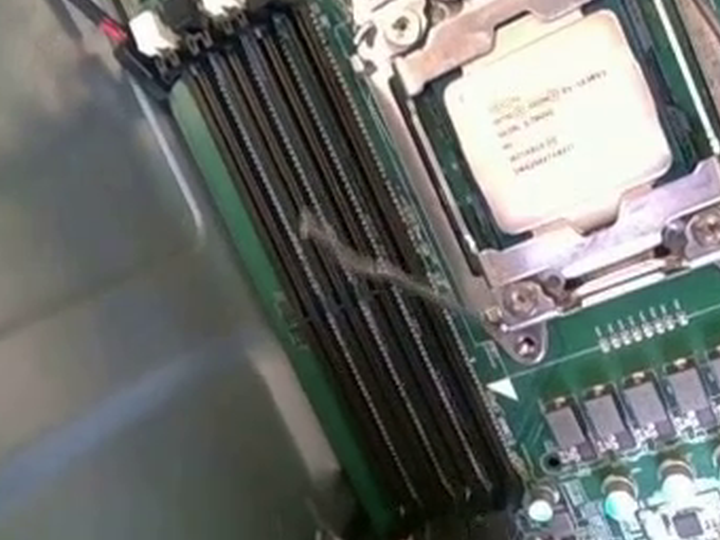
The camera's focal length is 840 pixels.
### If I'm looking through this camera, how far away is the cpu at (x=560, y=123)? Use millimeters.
It's about 188 millimeters away.

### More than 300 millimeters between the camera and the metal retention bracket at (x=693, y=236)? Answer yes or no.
No.

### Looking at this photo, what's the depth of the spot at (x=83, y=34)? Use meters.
It's about 0.212 meters away.

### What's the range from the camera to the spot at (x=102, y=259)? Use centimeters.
18.8 centimeters.

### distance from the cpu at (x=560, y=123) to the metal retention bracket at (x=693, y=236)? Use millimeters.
Approximately 40 millimeters.

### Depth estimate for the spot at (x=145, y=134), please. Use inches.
That's 8.7 inches.

